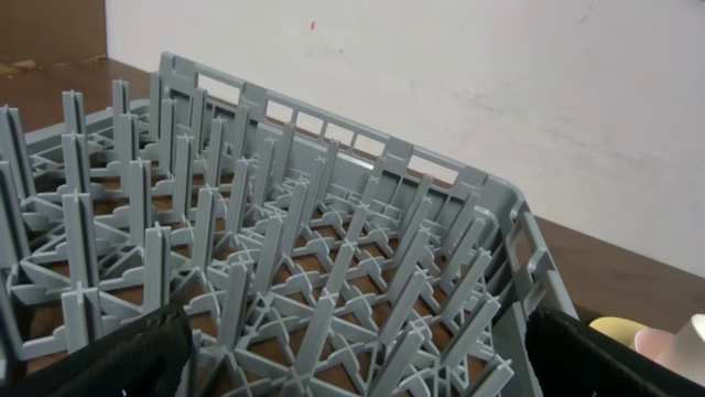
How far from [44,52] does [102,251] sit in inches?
17.80

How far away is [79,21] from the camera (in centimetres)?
56.2

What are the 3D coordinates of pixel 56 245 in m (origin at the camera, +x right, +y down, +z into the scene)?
(-0.224, 0.035, 0.266)

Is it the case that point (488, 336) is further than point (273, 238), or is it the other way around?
point (488, 336)

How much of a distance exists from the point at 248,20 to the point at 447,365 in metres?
0.549

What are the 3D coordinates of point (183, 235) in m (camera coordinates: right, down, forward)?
(-0.147, 0.031, 0.306)

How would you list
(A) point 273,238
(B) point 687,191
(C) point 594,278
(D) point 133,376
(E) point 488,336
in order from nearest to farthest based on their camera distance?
(D) point 133,376 < (A) point 273,238 < (E) point 488,336 < (C) point 594,278 < (B) point 687,191

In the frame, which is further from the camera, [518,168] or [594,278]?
[518,168]

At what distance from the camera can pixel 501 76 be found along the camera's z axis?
528 millimetres

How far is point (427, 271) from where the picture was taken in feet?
1.279

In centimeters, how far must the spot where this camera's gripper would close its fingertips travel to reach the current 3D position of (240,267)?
12.2

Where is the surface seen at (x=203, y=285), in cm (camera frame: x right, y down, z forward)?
(-11.8, 6.7, 27.7)

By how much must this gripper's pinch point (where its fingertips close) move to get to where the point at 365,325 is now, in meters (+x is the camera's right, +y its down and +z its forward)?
(0.009, 0.072, 0.202)

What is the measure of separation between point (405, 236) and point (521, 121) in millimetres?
307

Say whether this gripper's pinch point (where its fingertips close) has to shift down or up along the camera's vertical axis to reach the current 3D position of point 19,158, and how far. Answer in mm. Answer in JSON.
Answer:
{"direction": "up", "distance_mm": 65}

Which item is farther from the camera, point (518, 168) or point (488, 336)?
point (518, 168)

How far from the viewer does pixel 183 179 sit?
31.2 cm

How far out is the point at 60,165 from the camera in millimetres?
340

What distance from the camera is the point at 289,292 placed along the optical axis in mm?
299

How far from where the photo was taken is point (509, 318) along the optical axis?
309 millimetres

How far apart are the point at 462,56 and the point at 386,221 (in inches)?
11.10

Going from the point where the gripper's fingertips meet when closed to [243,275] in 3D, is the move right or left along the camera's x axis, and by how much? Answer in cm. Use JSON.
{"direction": "left", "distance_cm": 6.2}

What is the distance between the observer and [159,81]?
39.7cm

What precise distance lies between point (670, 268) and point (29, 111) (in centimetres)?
96.9

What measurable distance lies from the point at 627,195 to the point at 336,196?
1.584ft

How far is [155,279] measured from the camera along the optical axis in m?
0.218

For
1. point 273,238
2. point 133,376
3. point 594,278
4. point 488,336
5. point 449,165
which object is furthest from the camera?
point 594,278
